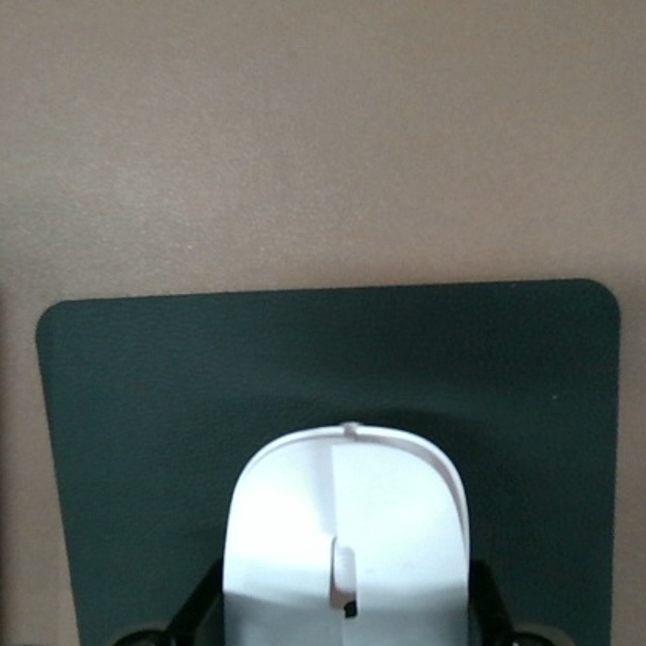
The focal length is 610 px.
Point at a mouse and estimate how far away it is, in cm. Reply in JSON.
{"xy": [346, 548], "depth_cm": 12.8}
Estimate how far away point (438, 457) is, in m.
0.13
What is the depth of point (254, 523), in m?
0.13
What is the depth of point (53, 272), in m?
0.16
